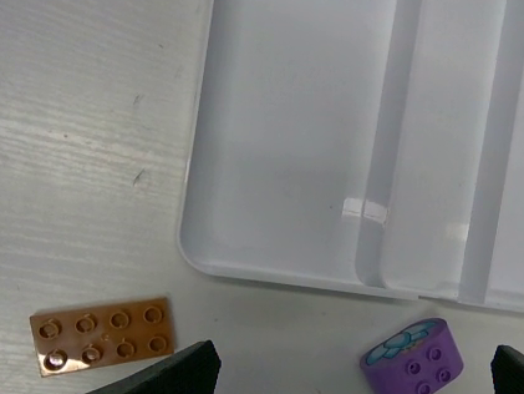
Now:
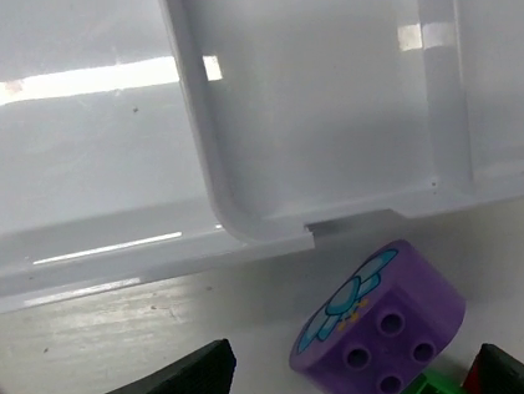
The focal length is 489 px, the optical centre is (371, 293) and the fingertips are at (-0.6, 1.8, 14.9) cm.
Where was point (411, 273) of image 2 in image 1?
[447, 333]
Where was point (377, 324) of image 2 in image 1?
[430, 352]
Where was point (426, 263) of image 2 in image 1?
[450, 333]
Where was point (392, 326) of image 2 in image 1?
[436, 356]
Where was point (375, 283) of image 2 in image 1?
[424, 334]
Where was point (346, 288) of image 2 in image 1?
[398, 337]
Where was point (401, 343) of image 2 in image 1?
[437, 367]
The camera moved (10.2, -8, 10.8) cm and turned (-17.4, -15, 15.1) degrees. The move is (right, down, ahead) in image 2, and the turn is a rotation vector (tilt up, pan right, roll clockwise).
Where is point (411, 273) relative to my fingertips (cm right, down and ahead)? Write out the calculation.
Same point in image 1: (447, 333)
Lens distortion: small
Corrected for the turn = (447, 333) rotated by (17.4, 15, -15.1) degrees = (579, 138)
Parallax in x = 579 - 411 = 168 px
Pixels from centre = 579 - 371 = 208 px
Depth = (focal length * move right - pixels from centre * move ahead) / parallax = (489 * 10.2 - 208 * 10.8) / 168 = (4987.8 - 2246.4) / 168 = 2741.4 / 168 = 16.3 cm
Right of the camera = (x - centre x) * depth / focal length = (411 - 371) * 16.3 / 489 = 1.3 cm
Down from the camera = (y - centre y) * depth / focal length = (273 - 293) * 16.3 / 489 = -0.7 cm
From the fingertips = (right, down, depth) - fingertips = (1.3, -0.7, 16.3) - (-0.6, 1.8, 14.9) = (1.9, -2.5, 1.4) cm
Is that point where the fingertips would close? no
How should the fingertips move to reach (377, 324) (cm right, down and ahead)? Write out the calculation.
Same point in image 1: (430, 352)
Lens distortion: small
Corrected for the turn = (430, 352) rotated by (17.4, 15, -15.1) degrees = (563, 165)
Parallax in x = 563 - 377 = 186 px
Pixels from centre = 563 - 371 = 192 px
Depth = (focal length * move right - pixels from centre * move ahead) / parallax = (489 * 10.2 - 192 * 10.8) / 186 = (4987.8 - 2073.6) / 186 = 2914.2 / 186 = 15.7 cm
Right of the camera = (x - centre x) * depth / focal length = (377 - 371) * 15.7 / 489 = 0.2 cm
Down from the camera = (y - centre y) * depth / focal length = (324 - 293) * 15.7 / 489 = 1.0 cm
From the fingertips = (right, down, depth) - fingertips = (0.2, 1.0, 15.7) - (-0.6, 1.8, 14.9) = (0.8, -0.8, 0.8) cm
Is that point where the fingertips would close? maybe
